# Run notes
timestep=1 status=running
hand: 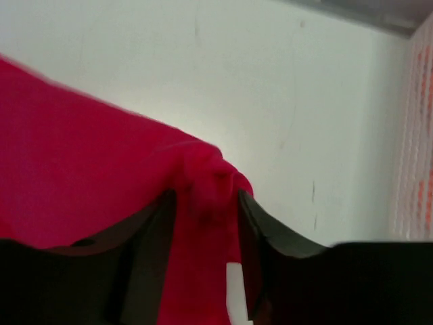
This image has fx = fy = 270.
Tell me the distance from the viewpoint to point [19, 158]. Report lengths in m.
0.240
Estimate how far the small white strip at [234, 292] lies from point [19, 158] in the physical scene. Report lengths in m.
0.251
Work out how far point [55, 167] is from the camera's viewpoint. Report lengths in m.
0.242
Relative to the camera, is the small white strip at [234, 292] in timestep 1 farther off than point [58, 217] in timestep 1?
Yes
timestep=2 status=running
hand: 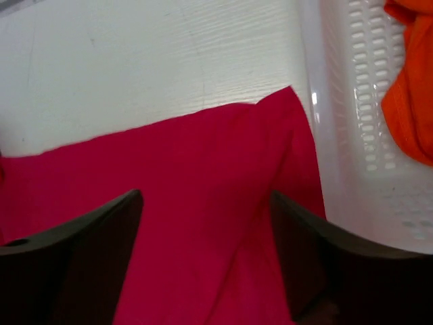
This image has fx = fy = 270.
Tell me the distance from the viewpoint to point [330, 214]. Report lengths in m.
0.266
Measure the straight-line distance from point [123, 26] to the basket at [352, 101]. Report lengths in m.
0.266
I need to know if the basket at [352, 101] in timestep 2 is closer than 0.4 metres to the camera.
Yes
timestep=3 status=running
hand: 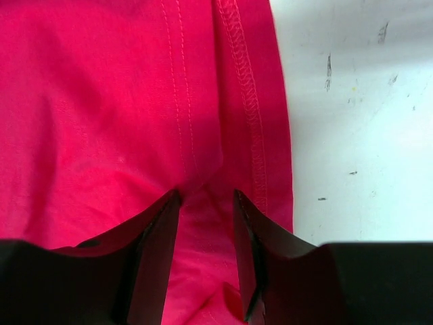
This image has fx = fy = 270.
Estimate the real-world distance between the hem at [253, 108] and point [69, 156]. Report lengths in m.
0.108
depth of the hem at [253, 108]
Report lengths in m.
0.128
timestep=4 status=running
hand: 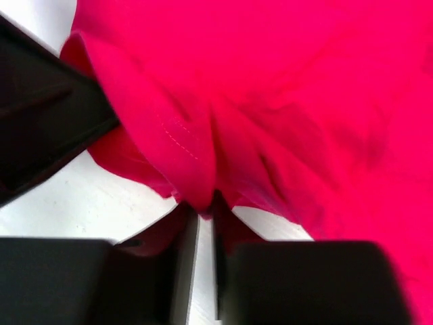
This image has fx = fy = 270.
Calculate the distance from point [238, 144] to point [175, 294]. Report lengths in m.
0.092
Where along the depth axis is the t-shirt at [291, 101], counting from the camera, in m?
0.139
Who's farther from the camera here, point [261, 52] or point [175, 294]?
point [261, 52]
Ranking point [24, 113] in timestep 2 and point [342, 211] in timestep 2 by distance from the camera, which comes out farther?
point [24, 113] in timestep 2
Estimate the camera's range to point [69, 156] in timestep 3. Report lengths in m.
0.153
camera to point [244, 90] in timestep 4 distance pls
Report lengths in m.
0.145
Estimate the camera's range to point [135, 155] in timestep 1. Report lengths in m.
0.253
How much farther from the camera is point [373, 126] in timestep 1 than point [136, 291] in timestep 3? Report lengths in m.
0.258
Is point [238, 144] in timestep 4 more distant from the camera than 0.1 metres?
Yes
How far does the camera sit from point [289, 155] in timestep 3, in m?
0.138
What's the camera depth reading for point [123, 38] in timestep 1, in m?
0.293
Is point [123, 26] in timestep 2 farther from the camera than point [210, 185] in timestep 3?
Yes
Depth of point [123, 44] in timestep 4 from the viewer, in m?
0.146
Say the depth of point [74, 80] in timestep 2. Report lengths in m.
0.335
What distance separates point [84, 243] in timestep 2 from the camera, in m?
0.084
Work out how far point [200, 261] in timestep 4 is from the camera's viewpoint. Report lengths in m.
0.189
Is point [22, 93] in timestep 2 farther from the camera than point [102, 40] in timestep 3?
Yes
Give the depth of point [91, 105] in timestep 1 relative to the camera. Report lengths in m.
0.266
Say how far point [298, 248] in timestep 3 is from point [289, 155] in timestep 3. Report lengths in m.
0.074
